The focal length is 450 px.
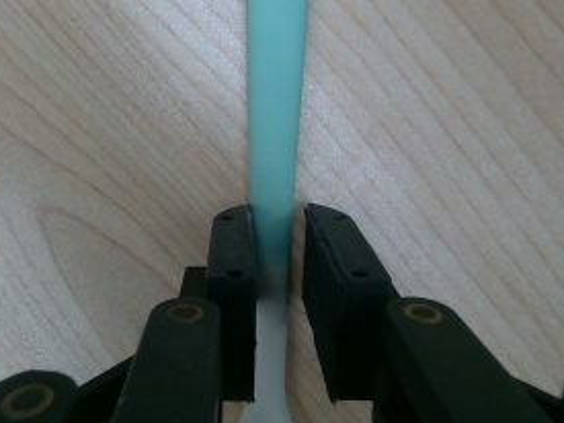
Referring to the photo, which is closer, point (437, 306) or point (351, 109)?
point (437, 306)

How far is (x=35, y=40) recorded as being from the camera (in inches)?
4.05

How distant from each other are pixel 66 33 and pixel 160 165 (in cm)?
3.9

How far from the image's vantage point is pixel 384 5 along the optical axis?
10.9 cm

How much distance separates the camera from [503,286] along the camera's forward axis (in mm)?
119

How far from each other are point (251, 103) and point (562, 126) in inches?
3.03

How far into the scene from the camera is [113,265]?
11.1cm

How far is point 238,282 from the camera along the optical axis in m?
0.07

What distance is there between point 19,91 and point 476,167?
0.12 meters

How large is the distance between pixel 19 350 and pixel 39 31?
0.08 meters

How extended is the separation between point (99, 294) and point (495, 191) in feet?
0.34

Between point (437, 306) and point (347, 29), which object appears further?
point (347, 29)

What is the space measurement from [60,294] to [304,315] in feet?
0.21

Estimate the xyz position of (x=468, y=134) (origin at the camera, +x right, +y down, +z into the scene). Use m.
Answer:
(0.046, -0.019, 0.114)

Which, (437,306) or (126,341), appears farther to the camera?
(126,341)

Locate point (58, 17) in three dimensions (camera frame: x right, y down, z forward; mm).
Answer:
(-54, -47, 103)

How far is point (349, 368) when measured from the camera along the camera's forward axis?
0.08 metres

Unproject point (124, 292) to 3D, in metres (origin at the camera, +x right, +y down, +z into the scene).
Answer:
(-0.041, 0.021, 0.112)

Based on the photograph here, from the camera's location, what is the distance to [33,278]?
0.358 feet

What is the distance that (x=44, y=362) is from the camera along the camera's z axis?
11.2 centimetres

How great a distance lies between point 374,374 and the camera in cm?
7.7
